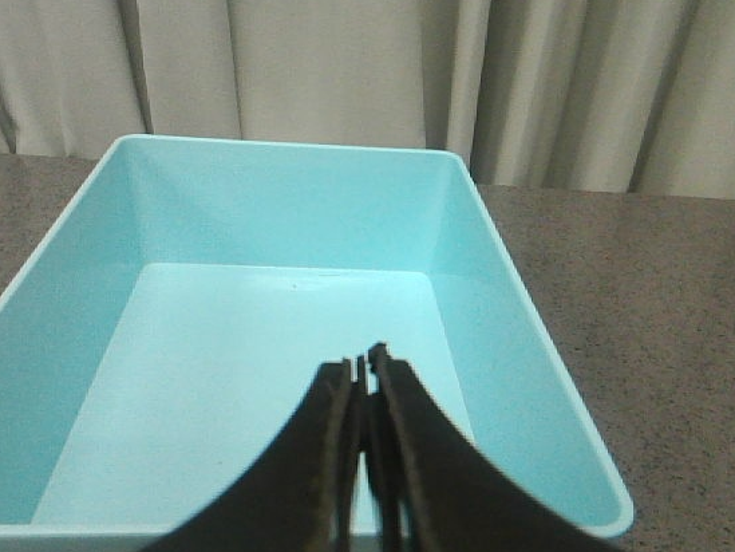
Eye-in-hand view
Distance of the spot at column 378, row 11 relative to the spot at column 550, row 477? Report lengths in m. About 0.453 m apart.
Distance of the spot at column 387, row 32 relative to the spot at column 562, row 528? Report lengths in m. About 0.580 m apart.
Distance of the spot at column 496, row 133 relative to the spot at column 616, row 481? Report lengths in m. About 0.503 m apart.
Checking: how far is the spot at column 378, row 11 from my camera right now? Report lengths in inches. That's 23.0 in.
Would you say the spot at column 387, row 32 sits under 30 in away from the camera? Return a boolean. True
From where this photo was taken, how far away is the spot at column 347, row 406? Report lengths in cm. The camera is 10.4 cm from the spot at column 347, row 406.
